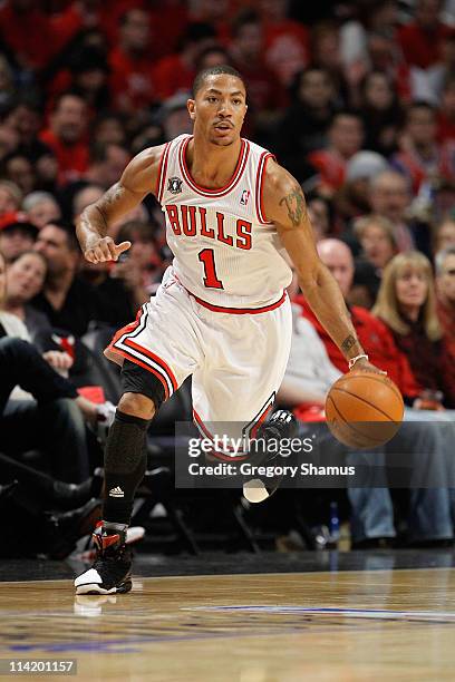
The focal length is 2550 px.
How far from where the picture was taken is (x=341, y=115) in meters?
23.1

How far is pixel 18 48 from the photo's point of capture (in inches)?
944

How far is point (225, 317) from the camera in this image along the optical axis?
1061cm

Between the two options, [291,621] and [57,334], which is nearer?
[291,621]

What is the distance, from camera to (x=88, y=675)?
5.32 metres

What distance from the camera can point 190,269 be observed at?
1058 cm

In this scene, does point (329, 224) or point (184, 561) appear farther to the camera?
point (329, 224)

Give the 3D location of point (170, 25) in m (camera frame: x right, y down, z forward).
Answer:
(-0.59, -3.22, 25.97)

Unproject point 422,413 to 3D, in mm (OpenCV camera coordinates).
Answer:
(1197, 449, 15664)

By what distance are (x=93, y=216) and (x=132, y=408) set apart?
1212 mm

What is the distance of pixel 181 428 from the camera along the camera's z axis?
14859 millimetres

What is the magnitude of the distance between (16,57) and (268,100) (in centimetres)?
300

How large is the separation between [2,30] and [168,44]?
2495mm

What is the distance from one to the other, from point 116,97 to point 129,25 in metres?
0.93

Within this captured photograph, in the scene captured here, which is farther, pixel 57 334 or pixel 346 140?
pixel 346 140

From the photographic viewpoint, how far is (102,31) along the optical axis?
2436 centimetres

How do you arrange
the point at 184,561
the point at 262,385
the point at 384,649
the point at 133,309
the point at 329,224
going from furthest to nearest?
the point at 329,224 > the point at 133,309 > the point at 184,561 > the point at 262,385 > the point at 384,649

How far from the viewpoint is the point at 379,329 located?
642 inches

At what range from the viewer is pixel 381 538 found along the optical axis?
15.4 meters

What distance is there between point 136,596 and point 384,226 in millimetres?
10342

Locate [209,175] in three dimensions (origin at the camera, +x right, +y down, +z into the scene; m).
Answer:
(-0.07, -0.67, 10.34)

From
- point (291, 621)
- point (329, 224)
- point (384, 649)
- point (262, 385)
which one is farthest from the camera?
point (329, 224)

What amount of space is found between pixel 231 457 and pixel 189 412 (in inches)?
136
